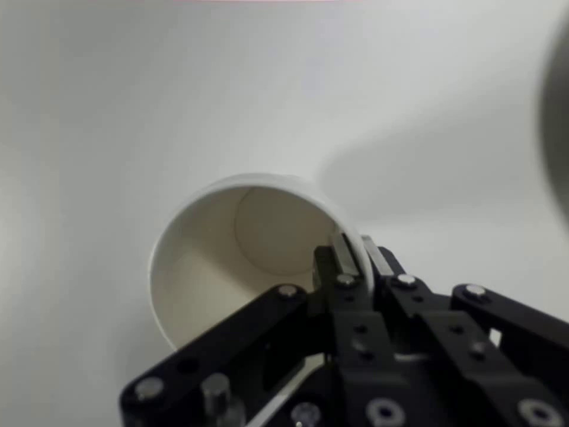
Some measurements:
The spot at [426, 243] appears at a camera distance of 29.3 cm.
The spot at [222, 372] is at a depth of 9.2 cm.
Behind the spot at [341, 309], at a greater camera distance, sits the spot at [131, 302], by 19.2 cm.
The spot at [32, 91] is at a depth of 27.8 cm.
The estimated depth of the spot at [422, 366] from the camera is 10.1 cm.
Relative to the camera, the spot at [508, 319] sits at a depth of 11.3 cm.
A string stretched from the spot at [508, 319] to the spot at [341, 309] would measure 4.3 cm.
